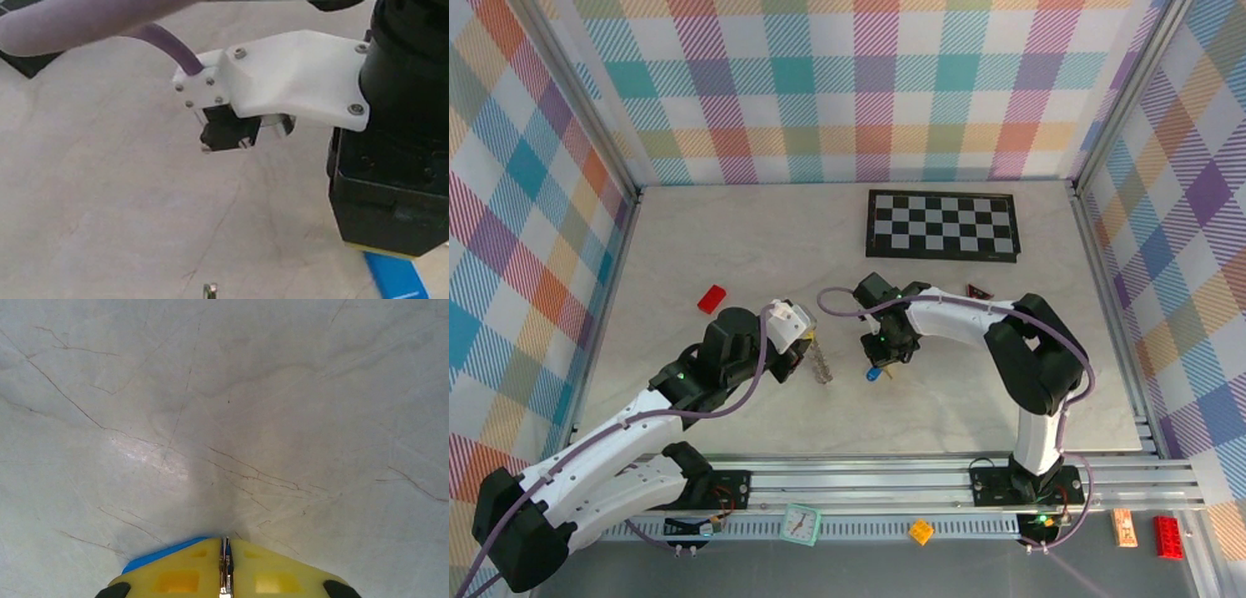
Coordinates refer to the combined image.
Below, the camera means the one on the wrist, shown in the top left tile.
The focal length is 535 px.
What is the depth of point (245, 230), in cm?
30.8
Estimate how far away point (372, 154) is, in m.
0.197
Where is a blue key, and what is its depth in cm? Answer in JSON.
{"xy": [397, 286], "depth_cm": 26.8}
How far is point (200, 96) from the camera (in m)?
0.227
